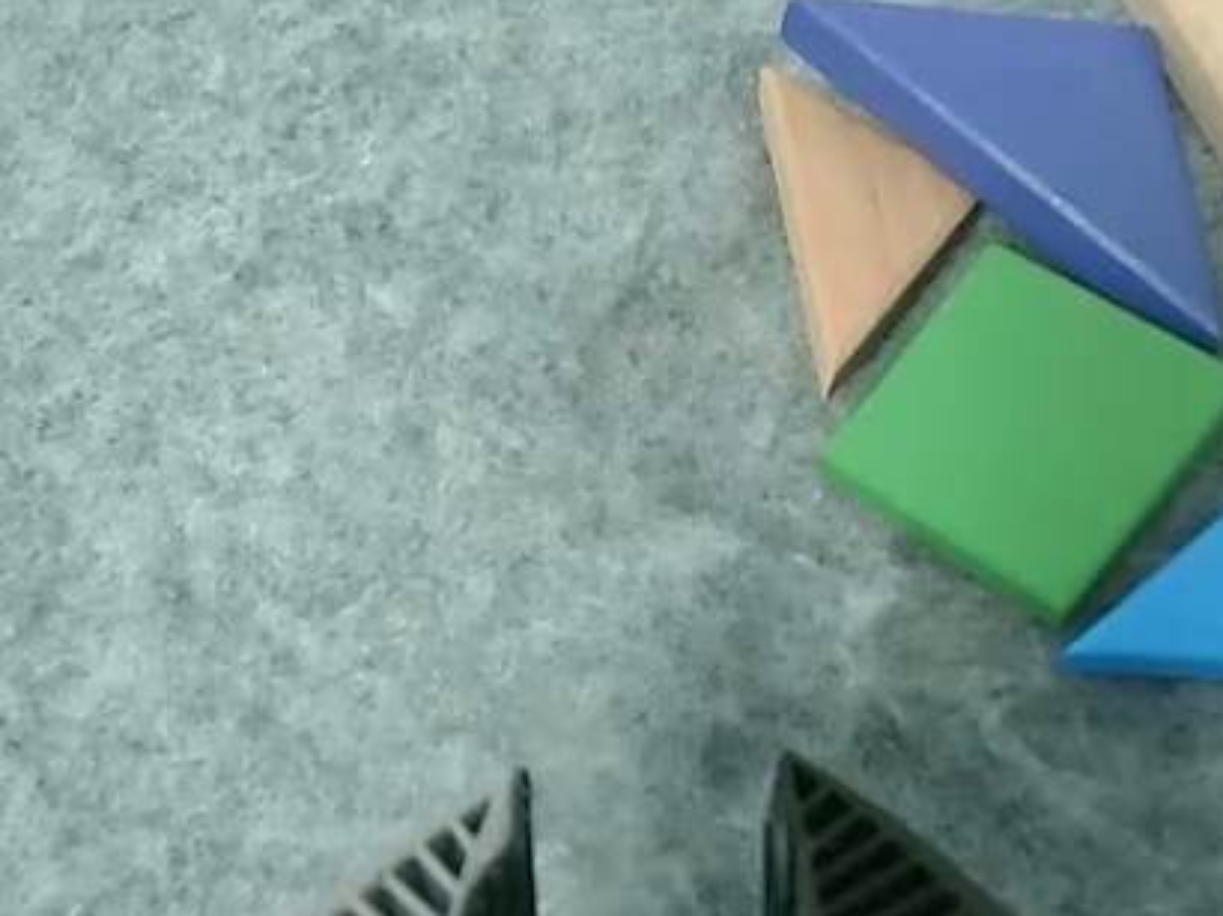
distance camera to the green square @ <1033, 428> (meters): 0.15
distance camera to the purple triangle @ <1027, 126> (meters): 0.16
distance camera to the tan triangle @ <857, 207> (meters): 0.16
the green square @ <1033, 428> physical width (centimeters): 3
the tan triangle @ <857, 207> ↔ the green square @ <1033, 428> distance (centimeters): 4
